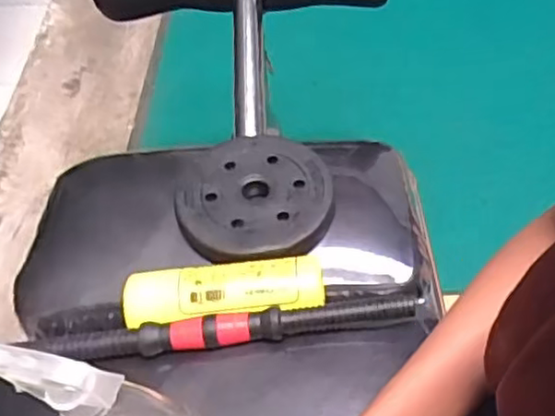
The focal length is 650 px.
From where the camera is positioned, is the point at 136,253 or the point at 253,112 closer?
the point at 136,253

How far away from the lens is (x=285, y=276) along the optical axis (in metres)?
0.67

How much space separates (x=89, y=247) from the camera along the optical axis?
2.584 ft

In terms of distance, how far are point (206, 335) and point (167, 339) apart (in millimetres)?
37

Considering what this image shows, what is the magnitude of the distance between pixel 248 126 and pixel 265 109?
0.04m

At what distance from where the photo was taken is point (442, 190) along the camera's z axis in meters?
1.76

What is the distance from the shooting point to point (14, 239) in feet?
5.06

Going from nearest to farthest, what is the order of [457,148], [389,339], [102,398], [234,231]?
[102,398], [389,339], [234,231], [457,148]

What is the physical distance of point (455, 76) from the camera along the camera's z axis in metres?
1.74

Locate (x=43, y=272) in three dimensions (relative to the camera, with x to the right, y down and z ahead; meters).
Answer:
(-0.256, 0.073, 0.793)

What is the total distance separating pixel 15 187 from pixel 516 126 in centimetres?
131.6

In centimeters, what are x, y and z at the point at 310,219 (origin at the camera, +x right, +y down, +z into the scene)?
(3.9, 1.3, 72.2)

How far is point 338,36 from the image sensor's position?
1.41 m

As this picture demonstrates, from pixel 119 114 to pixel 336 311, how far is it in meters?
1.14

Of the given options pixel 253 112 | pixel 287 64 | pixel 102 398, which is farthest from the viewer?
pixel 287 64

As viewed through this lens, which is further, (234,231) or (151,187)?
(151,187)

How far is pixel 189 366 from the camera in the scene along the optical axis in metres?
0.64

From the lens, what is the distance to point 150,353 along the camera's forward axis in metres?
0.65

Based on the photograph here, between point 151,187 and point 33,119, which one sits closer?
point 151,187

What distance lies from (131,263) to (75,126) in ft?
3.12

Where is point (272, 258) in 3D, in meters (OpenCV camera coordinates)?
(-0.002, 0.053, 0.685)

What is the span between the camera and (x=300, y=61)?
1.40m

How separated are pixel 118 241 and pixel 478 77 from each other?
1284mm
